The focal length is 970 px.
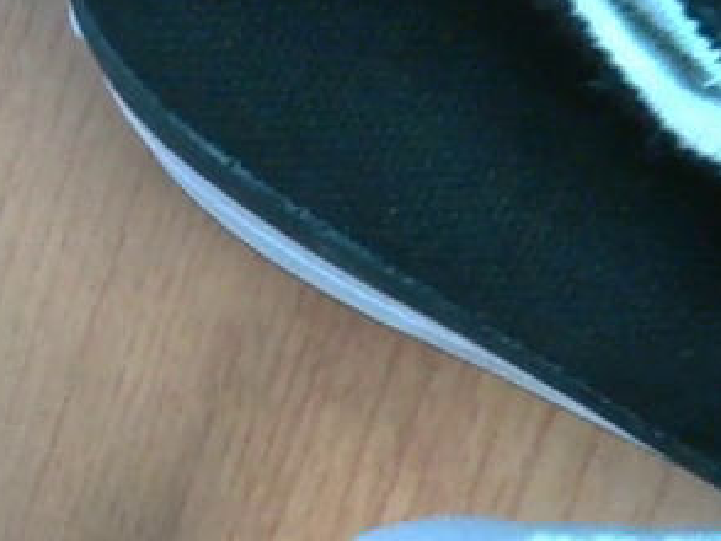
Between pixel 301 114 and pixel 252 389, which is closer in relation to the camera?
pixel 301 114

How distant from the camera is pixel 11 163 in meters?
0.118

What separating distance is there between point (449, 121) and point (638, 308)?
0.023 m

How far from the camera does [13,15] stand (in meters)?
0.118

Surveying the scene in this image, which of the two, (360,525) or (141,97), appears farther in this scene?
(360,525)

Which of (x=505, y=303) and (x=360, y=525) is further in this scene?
(x=360, y=525)

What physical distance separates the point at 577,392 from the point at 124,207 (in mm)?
60

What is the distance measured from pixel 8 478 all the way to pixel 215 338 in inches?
1.27

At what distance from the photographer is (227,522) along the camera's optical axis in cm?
11.6

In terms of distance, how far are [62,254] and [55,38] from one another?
0.088 feet

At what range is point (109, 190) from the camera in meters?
0.117

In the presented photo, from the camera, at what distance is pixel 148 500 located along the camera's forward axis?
116 mm

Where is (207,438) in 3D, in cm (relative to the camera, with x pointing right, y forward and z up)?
(-1.9, 11.6, -2.1)

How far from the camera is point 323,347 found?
11.5cm

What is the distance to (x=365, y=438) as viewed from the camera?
0.377 ft

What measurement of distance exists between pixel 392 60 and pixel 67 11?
0.174ft

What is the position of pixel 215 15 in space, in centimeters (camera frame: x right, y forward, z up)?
(-1.3, 8.8, 2.3)

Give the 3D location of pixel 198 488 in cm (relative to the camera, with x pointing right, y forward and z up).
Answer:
(-2.0, 11.6, -2.7)

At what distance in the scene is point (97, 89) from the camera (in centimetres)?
11.8

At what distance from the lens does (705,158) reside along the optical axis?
79 mm
